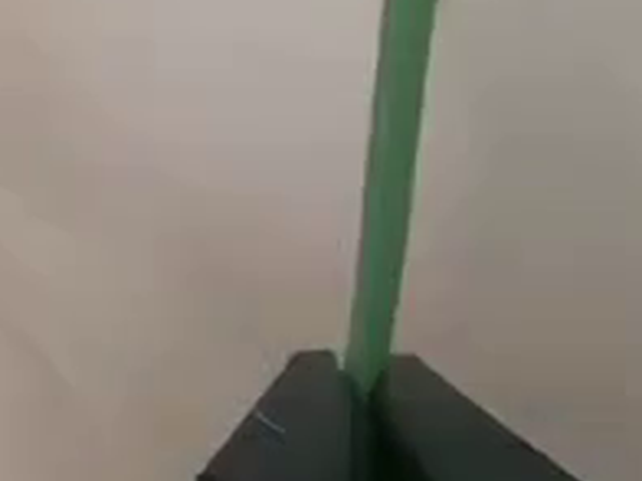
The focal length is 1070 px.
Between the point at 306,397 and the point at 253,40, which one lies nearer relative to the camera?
the point at 306,397

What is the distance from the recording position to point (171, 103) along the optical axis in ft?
0.461

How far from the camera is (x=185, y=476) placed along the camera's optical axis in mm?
145

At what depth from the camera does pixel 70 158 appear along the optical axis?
0.472 ft

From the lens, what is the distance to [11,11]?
0.471 feet

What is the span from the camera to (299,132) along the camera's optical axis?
0.138 metres

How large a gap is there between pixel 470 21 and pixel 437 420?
0.062 metres

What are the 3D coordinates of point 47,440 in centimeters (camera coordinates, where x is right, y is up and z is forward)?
(-3.9, -2.8, 14.8)

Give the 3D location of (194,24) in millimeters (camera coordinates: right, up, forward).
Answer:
(-17, 29, 139)

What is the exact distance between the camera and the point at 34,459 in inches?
5.87

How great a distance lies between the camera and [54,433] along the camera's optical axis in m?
0.148

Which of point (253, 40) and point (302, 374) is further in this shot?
point (253, 40)

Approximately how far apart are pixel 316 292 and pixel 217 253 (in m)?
0.014

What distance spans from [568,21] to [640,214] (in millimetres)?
25

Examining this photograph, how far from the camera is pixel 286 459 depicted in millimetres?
78

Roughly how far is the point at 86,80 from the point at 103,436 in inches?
1.94

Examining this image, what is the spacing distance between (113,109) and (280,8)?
27mm

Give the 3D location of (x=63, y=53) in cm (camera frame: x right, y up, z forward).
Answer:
(-3.5, 2.5, 14.3)

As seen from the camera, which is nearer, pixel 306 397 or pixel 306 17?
pixel 306 397

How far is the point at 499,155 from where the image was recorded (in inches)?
5.25

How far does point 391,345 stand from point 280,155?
28 millimetres
